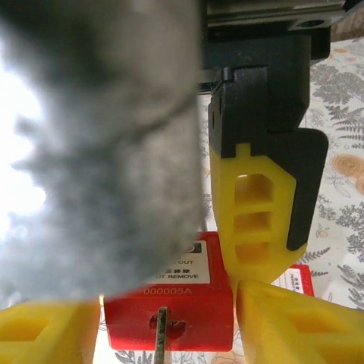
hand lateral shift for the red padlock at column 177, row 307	0.1 inches to the right
